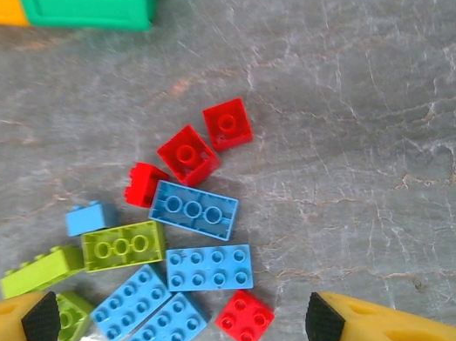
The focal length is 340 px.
Is the green container at (65, 0) left or right of the gripper, and by how much? Roughly is fine. Tell me briefly.
Maybe 10 centimetres to the left.
how much do we shift the wrist sideways to center the fingers on the red lego at (245, 317)
Roughly is fine. Tell me briefly.
About 5 centimetres to the right, I think.
How deep is the red lego at (245, 317) relative to the fingertips, in the gripper's pointing direction? Roughly is fine. Tell me briefly.
11 centimetres in the pointing direction.
up or down in the picture so the gripper points at the green container at (65, 0)
Tell me briefly.
Camera frame says up.
In this wrist-cam shot, is the blue lego at (197, 210) right of the fingers? Reply YES or NO.
YES.
What's the along-axis gap between the gripper tips and the blue lego at (197, 210)? Roughly is fine. Tell me briefly.
About 16 centimetres, forward only.
